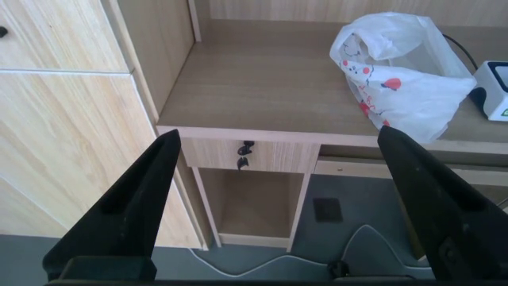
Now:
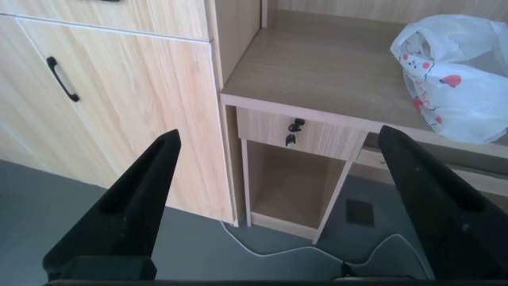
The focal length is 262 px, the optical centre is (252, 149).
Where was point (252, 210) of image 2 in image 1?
[219, 232]
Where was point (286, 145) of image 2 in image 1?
[239, 168]
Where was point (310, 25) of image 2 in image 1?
[247, 34]
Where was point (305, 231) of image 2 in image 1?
[277, 241]
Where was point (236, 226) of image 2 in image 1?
[206, 249]
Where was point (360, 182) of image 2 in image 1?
[324, 179]
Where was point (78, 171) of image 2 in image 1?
[10, 225]
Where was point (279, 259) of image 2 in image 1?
[256, 276]
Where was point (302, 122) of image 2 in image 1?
[252, 143]
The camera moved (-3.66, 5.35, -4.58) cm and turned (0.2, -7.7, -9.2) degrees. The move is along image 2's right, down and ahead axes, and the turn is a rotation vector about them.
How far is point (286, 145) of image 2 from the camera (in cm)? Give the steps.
In image 1: (239, 168)
Lens distortion: small
With the camera's turn undone = (239, 168) rotated by (-0.2, 7.7, 9.2) degrees = (271, 169)
Shift in y = 169 - 145 = 24 px
Pixels from centre = 169 - 149 = 20 px
Depth = (focal length * move down - pixels from centre * move ahead) / shift = (262 * 5.35 - 20 * (-4.58)) / 24 = (1401.7 - (-91.6)) / 24 = 1493.3 / 24 = 62.2 cm
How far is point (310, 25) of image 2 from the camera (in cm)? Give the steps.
In image 1: (247, 34)
Lens distortion: small
With the camera's turn undone = (247, 34) rotated by (-0.2, 7.7, 9.2) degrees = (301, 37)
Shift in y = 37 - 25 = 12 px
Pixels from centre = 37 - 149 = -112 px
Depth = (focal length * move down - pixels from centre * move ahead) / shift = (262 * 5.35 - (-112) * (-4.58)) / 12 = (1401.7 - 512.96) / 12 = 888.74 / 12 = 74.1 cm
